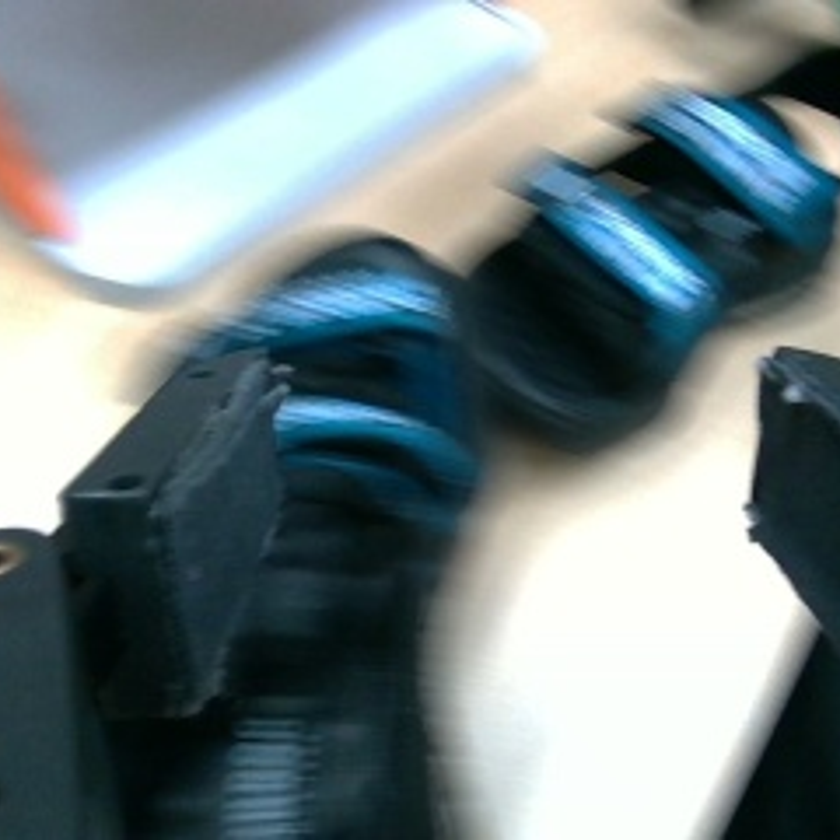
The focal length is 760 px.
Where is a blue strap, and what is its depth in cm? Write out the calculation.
Position in the image: (722, 134)
Endpoints: (667, 95), (831, 225)
Size in the image = sqrt((831 - 667)**2 + (225 - 95)**2) = 209 px
Actual size ~ 6.7 cm
Depth = focal length * actual size / size in the image = 760 * 6.7 / 209 = 24.4 cm
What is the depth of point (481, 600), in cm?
20.9
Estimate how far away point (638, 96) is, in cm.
36.7
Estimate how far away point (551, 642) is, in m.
0.206
